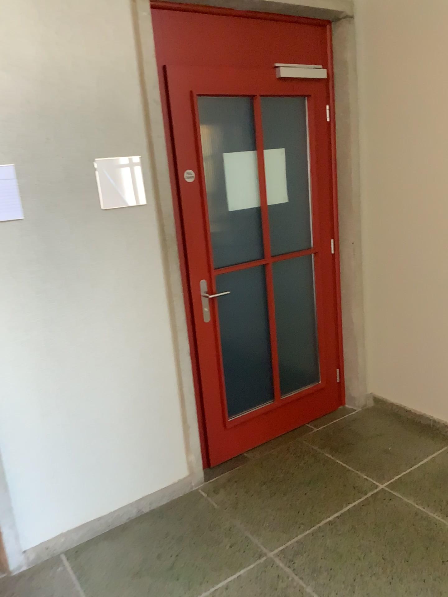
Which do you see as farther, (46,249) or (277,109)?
(277,109)

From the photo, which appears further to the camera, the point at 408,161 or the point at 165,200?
the point at 408,161

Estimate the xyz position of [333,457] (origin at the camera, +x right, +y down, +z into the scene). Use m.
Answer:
(0.62, 0.92, 2.78)

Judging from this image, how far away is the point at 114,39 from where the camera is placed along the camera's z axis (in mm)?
2105

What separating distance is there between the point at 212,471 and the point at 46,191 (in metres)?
1.71

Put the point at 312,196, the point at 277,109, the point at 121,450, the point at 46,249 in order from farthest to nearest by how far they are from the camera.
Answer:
the point at 312,196
the point at 277,109
the point at 121,450
the point at 46,249

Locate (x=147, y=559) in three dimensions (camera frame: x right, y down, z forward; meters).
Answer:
(-0.33, 1.16, 2.16)

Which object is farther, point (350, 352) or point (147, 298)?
point (350, 352)

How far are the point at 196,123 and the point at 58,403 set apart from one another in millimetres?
1465

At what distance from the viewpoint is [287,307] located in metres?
3.00

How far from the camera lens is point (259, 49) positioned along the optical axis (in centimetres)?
262

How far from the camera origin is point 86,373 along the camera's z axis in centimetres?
225

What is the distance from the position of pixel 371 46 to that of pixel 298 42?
1.39 ft

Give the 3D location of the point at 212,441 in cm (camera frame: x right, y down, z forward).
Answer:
(-6, 82, 276)

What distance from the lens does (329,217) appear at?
3.07 metres

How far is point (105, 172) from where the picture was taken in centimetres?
216

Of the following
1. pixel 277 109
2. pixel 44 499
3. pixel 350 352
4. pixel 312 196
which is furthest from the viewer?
pixel 350 352

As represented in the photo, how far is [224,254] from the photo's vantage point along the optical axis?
269 centimetres

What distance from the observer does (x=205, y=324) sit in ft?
8.66

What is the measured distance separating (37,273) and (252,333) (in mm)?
1271

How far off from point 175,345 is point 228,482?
816 mm

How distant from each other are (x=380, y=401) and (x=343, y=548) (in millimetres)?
1373

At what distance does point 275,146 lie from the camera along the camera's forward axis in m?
2.75
